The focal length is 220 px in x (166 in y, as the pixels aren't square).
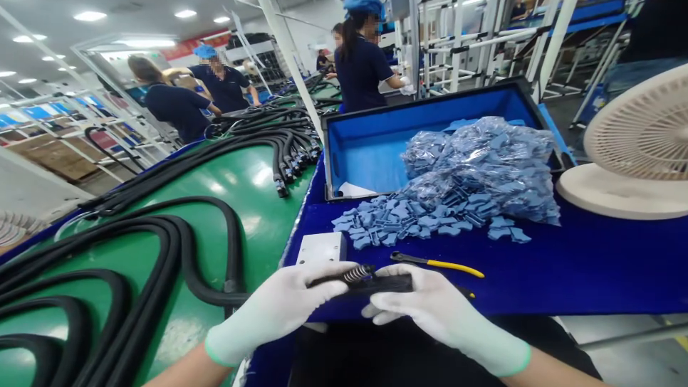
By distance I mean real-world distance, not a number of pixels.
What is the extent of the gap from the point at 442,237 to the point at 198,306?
25.04 inches

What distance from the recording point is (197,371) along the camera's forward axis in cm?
19.4

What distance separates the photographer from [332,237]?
467 millimetres

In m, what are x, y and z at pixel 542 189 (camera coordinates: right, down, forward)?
(0.362, -0.009, 0.396)

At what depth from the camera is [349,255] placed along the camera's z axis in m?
0.466

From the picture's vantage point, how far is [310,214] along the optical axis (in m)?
0.630

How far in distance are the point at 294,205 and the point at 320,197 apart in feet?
0.465

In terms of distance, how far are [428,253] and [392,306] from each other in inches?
8.63

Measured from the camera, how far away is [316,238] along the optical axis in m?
0.476

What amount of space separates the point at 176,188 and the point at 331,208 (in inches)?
70.03

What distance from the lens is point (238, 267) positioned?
0.564 meters

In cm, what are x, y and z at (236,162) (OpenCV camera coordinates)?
(-114.7, -41.9, 252.5)

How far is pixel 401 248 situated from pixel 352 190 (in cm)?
40.8

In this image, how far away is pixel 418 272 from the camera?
26.3cm

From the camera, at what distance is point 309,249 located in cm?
44.6

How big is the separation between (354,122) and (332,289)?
2.539 ft

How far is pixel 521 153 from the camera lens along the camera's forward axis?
1.400 ft

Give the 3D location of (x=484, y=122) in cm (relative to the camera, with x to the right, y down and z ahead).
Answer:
(28.4, -18.7, 46.4)
